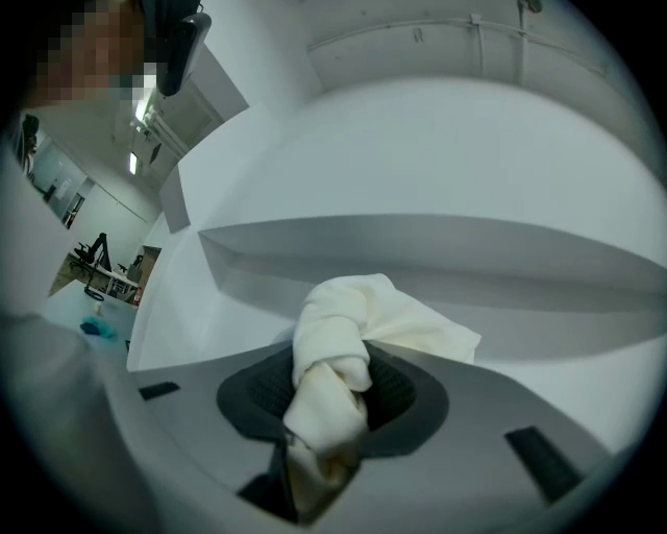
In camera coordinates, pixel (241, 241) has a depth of 0.387 meters.
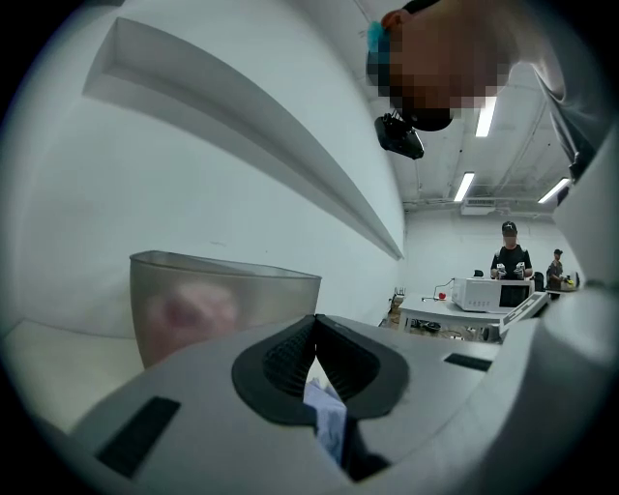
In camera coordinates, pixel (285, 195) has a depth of 0.583 meters.
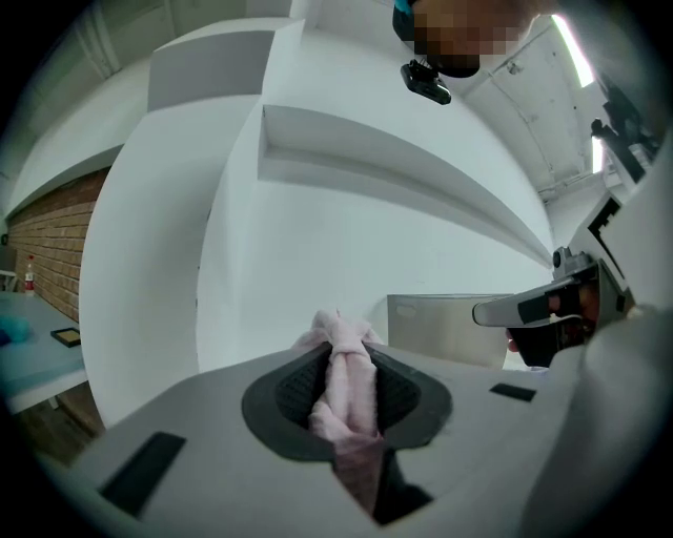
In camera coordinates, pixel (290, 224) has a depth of 0.435 meters.
